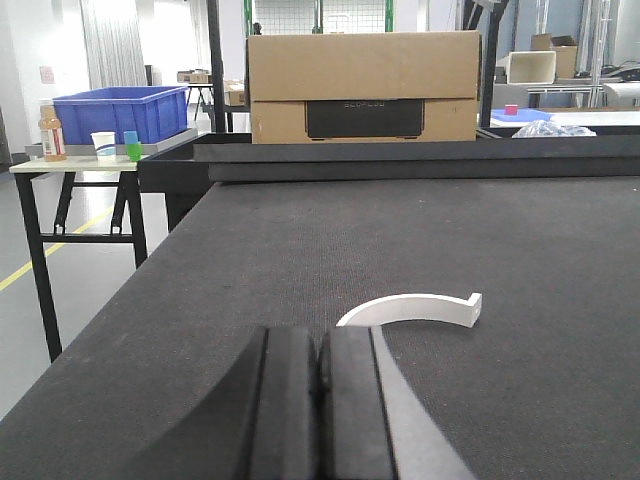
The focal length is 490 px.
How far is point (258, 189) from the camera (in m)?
1.008
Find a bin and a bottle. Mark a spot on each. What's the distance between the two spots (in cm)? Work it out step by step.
Bin: pixel (125, 111), depth ≈ 169.5 cm
Bottle: pixel (50, 131), depth ≈ 163.8 cm
Offset in the image plane ≈ 23.9 cm
Depth offset = 169.5 - 163.8 = 5.7 cm
Distance = sqrt(offset in the image plane^2 + depth offset^2) = sqrt(23.9^2 + 5.7^2) = 24.6 cm
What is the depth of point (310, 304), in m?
0.512
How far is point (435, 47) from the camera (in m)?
0.997
